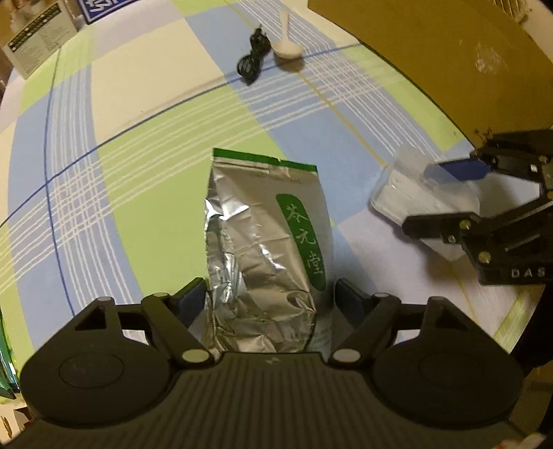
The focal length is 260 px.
camera to the surface at (113,40) distance pls
(Unit: mm) Answer in JSON. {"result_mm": 252}
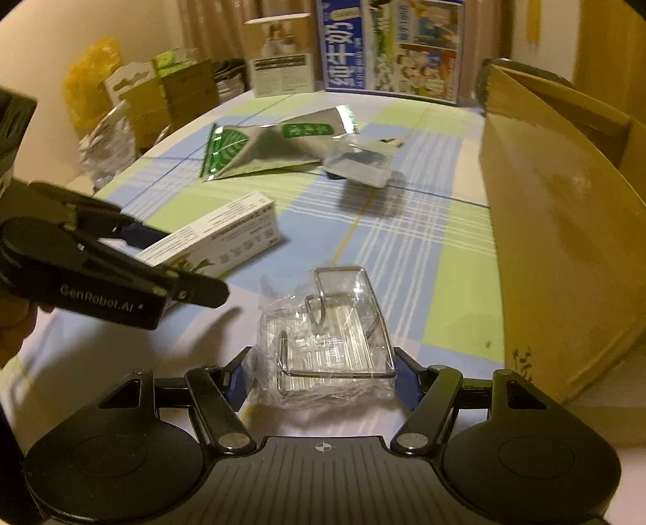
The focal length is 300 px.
camera to the surface at (342,414) distance pls
(Unit: mm) Answer in JSON. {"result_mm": 143}
